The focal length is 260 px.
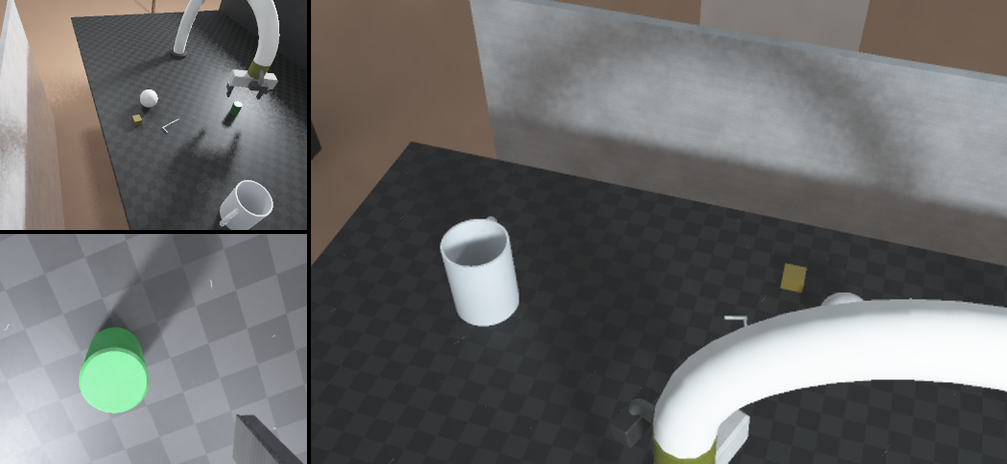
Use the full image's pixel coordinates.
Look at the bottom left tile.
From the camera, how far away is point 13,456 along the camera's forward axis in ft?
0.590

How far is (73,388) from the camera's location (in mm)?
171

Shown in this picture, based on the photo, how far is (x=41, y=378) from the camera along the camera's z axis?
0.543 ft

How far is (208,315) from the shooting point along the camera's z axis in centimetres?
16.9

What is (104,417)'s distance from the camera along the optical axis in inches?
7.11

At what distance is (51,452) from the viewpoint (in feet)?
0.600

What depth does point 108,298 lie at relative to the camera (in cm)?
15.6

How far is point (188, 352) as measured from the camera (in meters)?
0.175
